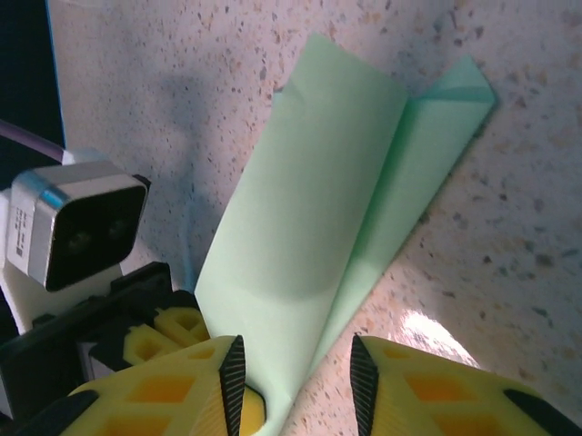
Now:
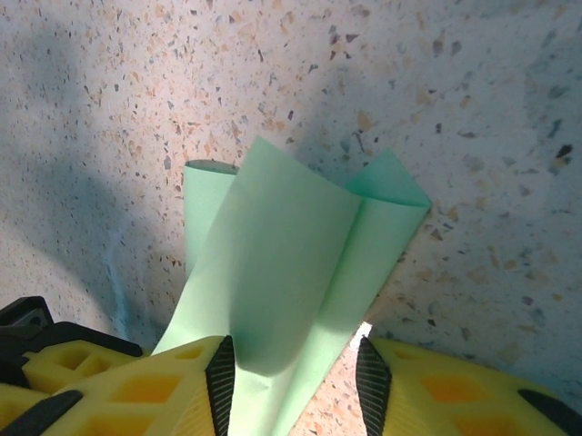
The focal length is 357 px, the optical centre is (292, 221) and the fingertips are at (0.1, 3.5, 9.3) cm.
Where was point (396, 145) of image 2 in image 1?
[491, 16]
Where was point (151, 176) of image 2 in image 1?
[246, 89]
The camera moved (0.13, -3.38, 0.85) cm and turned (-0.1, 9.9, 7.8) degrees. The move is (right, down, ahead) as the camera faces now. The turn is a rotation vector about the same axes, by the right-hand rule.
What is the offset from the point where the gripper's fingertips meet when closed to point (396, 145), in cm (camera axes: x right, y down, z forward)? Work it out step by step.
Match in image 1: (491, 16)
Lens distortion: small
Corrected for the turn = (491, 16) rotated by (0.1, -9.9, -7.8) degrees = (390, 10)
Parallax in y = 10 - 145 = -135 px
Pixels from centre = 10 - 221 = -211 px
Depth = (focal length * move down - pixels from centre * move ahead) / parallax = (357 * (-3.38) - (-211) * 0.85) / (-135) = (-1206.66 - (-179.35)) / (-135) = -1027.31 / (-135) = 7.6 cm
Right of the camera = (x - centre x) * depth / focal length = (396 - 292) * 7.6 / 357 = 2.2 cm
Down from the camera = (y - centre y) * depth / focal length = (145 - 221) * 7.6 / 357 = -1.6 cm
Offset = (right, down, depth) - fingertips = (2.2, -1.6, 7.6) - (0.1, 3.5, 9.3) = (2.1, -5.1, -1.7) cm
Is that point where the fingertips would close? no
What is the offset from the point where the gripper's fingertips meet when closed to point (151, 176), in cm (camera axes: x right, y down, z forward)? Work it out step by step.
Match in image 1: (246, 89)
Lens distortion: small
Corrected for the turn = (246, 89) rotated by (0.1, -9.9, -7.8) degrees = (163, 95)
Parallax in y = 95 - 176 = -81 px
Pixels from centre = 95 - 221 = -126 px
Depth = (focal length * move down - pixels from centre * move ahead) / parallax = (357 * (-3.38) - (-126) * 0.85) / (-81) = (-1206.66 - (-107.1)) / (-81) = -1099.56 / (-81) = 13.6 cm
Right of the camera = (x - centre x) * depth / focal length = (151 - 292) * 13.6 / 357 = -5.4 cm
Down from the camera = (y - centre y) * depth / focal length = (176 - 221) * 13.6 / 357 = -1.7 cm
Offset = (right, down, depth) - fingertips = (-5.4, -1.7, 13.6) - (0.1, 3.5, 9.3) = (-5.5, -5.2, 4.3) cm
Is that point where the fingertips would close? no
